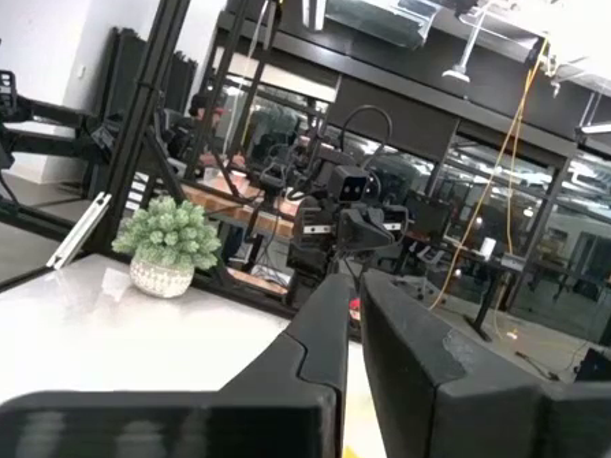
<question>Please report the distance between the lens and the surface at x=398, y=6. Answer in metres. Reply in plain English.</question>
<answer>3.35 meters, roughly.</answer>
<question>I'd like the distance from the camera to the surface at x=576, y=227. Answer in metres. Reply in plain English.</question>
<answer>4.21 meters or so.</answer>
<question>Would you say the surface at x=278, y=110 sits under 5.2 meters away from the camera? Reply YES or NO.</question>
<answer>YES</answer>
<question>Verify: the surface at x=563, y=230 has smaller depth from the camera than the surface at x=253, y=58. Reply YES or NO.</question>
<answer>NO</answer>
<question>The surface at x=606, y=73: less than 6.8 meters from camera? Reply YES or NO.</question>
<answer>YES</answer>
